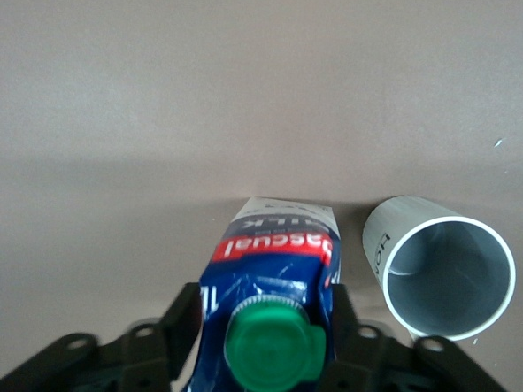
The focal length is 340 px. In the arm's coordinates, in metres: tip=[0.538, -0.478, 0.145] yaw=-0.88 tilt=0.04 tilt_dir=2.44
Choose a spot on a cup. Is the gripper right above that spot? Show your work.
Cup: at (443, 267)
Where the gripper would land: (264, 313)
Gap right in the picture ≈ 0.138 m
Gap up in the picture ≈ -0.023 m, after correcting for the viewing angle (in raw pixels, the point is above the landing spot)
Picture right, in the arm's axes = (cos(yaw), sin(yaw)) = (cos(-0.88), sin(-0.88)) = (0.637, -0.771)
Picture up, in the arm's axes = (-sin(yaw), cos(yaw)) = (0.771, 0.637)
Move = gap right × picture right + gap up × picture up = 0.138 × (0.637, -0.771) + (-0.023) × (0.771, 0.637) = (0.070, -0.121) m
Target = tip + move = (0.538, -0.478) + (0.070, -0.121) = (0.608, -0.599) m
Distance to move = √(0.070² + (-0.121)²) = 0.140 m
Lined up (within 0.02 m)? 0.140 ≥ 0.02, so no
